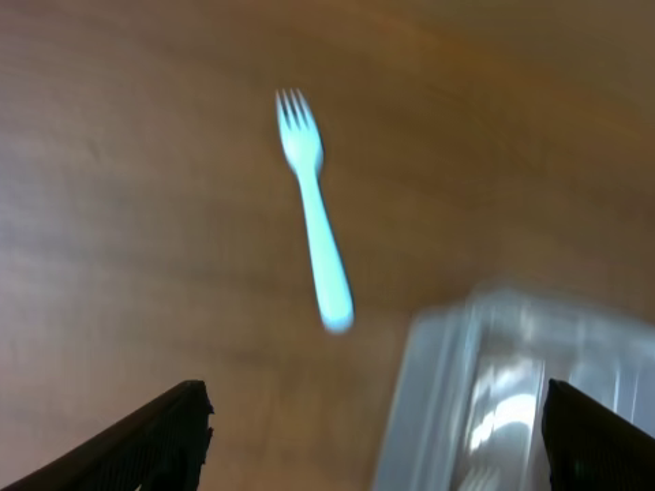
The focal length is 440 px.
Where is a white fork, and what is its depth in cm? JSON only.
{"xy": [300, 137], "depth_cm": 30.6}
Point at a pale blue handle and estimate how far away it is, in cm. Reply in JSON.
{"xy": [330, 281], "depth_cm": 29.6}
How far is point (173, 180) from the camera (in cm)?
27.6
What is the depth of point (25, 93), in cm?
25.8
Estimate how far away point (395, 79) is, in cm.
33.6
